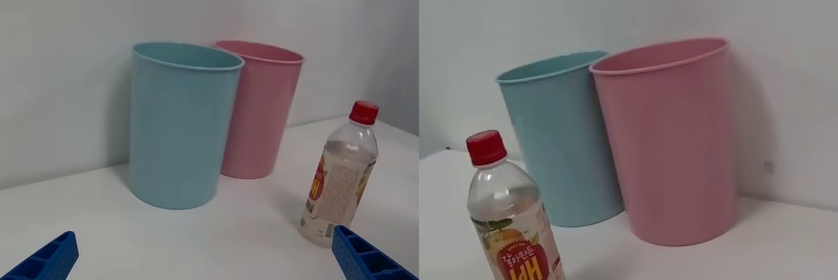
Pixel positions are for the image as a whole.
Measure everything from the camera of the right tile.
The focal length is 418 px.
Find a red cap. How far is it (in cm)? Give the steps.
Position in the image: (486, 147)
Opposite edges: (468, 154), (502, 142)
Size in pixels = √((502 − 468)² + (154 − 142)²) = 36 px
Real size ≈ 3.0 cm
Depth = focal length × real size ÷ size in pixels = 418 × 3.0 ÷ 36 = 34.8 cm
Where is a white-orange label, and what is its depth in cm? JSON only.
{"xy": [528, 267], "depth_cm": 38.9}
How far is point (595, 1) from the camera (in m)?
0.607
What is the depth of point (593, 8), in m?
0.617
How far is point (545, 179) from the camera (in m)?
0.577
